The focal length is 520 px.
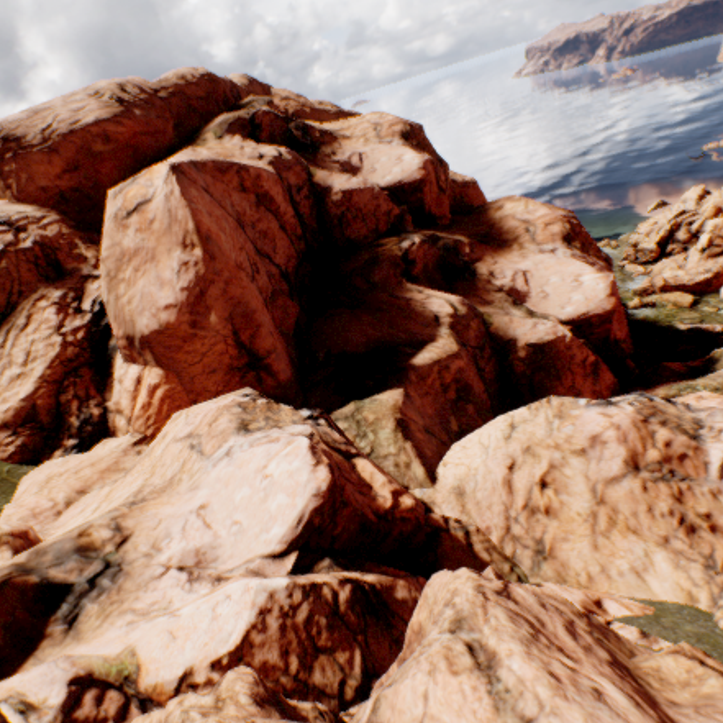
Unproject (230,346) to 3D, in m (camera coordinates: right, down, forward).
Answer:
(-5.92, -0.67, 22.89)

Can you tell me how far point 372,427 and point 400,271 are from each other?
15.5 meters

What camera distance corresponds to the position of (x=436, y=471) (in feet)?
63.0

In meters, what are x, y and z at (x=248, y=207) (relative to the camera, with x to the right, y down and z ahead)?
(-6.56, -8.83, 29.46)

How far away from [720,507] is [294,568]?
11988 millimetres

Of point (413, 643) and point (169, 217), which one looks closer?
point (413, 643)

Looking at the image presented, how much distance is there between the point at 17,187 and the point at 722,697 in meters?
39.1

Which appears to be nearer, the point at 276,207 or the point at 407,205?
the point at 276,207

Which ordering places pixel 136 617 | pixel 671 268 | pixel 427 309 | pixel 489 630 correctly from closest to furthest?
pixel 489 630, pixel 136 617, pixel 427 309, pixel 671 268

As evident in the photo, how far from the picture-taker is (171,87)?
3861 centimetres

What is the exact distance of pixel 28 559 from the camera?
1263 cm

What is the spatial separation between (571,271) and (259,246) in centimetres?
2058

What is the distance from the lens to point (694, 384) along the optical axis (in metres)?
32.9

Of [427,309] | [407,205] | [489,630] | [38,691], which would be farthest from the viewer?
[407,205]

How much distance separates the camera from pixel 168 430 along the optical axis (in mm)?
19276

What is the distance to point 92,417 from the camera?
87.4 ft

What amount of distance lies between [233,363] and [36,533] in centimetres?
1016

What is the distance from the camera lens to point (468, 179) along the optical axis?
5449 centimetres

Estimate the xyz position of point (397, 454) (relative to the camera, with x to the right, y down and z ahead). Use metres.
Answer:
(1.25, 3.46, 19.76)

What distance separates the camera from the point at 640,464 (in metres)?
16.3

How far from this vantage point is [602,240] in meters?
73.2

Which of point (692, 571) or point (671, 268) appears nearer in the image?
point (692, 571)

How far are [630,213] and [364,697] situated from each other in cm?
8302
